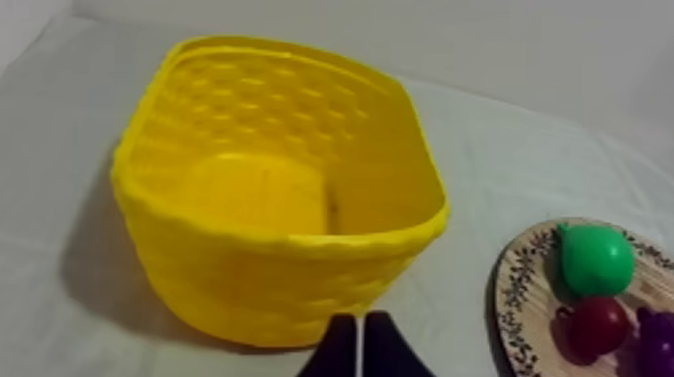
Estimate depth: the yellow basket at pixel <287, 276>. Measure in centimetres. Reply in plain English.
Roughly 25.3 cm from the viewpoint.

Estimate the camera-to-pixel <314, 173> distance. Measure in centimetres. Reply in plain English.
Estimated at 47.0 cm.

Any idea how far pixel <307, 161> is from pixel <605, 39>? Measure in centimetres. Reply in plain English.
Somewhere around 50.6 cm.

